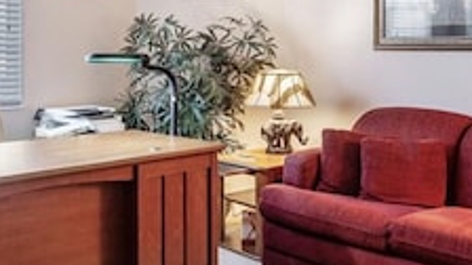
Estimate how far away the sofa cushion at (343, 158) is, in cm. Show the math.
Edge pixels: (341, 129), (339, 193)
True span ≈ 35.2 cm
Apparent span = √((341 - 339)² + (193 - 129)²) = 64 px
Focal length ≈ 610 px
Depth = focal length × true span / apparent span = 610 × 35.2 / 64 = 335.5 cm
